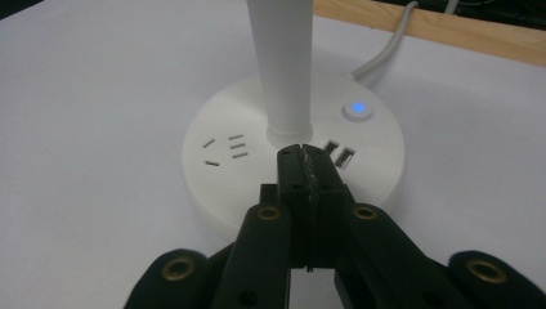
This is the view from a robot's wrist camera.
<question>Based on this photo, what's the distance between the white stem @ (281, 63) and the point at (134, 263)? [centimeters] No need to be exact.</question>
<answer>Approximately 12 cm.</answer>
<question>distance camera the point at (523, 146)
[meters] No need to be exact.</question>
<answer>Approximately 0.17 m.</answer>
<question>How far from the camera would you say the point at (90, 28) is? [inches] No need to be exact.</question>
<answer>Depth: 12 in.</answer>
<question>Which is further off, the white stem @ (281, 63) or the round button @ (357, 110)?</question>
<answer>The round button, I'd say.</answer>
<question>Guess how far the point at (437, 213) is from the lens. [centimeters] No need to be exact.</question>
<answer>It's about 15 cm away.</answer>
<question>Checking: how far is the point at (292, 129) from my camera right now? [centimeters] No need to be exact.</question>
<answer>The depth is 13 cm.</answer>
